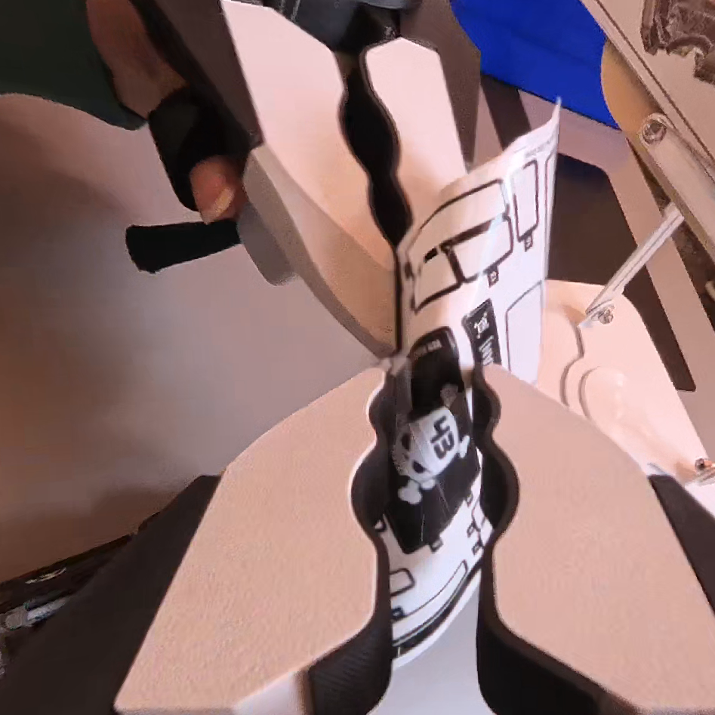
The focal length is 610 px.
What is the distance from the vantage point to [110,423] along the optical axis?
277 mm

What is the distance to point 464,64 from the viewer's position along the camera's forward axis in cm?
18.9

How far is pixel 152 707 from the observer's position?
0.209ft

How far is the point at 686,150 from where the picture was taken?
27.6cm

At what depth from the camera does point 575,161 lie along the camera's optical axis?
58.3cm

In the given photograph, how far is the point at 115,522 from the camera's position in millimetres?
255

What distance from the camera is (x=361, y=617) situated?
0.070 meters

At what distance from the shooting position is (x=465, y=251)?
137mm

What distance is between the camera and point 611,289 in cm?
40.3

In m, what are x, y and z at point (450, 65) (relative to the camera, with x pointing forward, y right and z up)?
(0.187, 0.029, 0.085)
